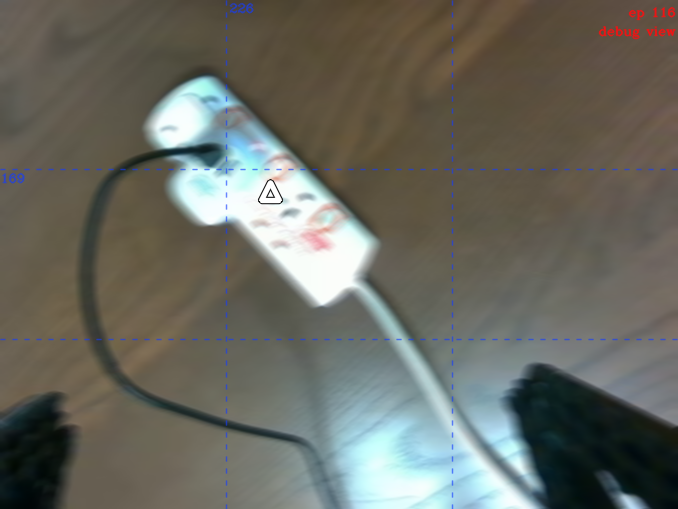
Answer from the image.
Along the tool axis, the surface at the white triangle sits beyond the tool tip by 10.5 inches.
